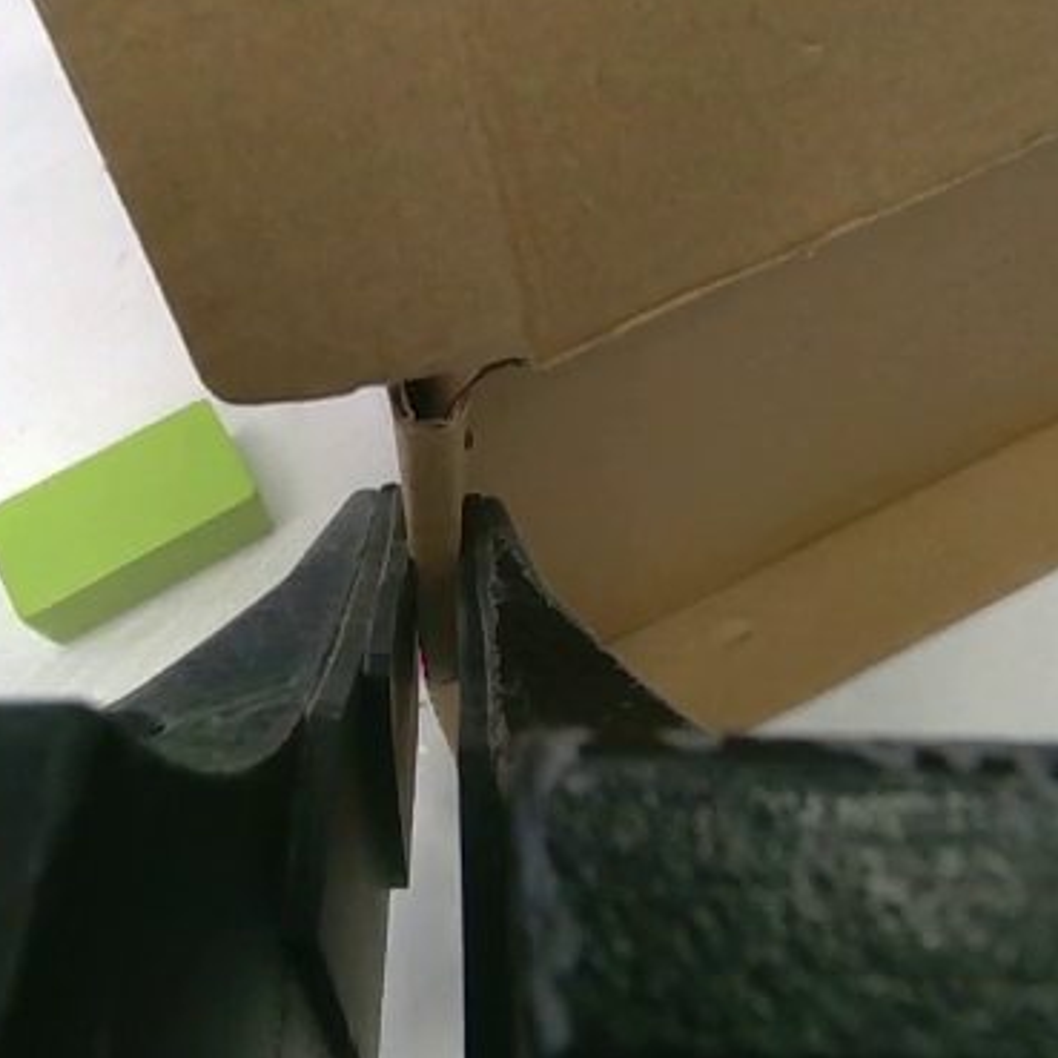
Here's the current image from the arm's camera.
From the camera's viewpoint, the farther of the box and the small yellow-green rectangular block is the small yellow-green rectangular block.
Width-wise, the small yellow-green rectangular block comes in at 3.0 centimetres.
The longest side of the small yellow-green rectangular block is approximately 4.9 centimetres.
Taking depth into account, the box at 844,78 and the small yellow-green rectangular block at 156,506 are 16.0 centimetres apart.
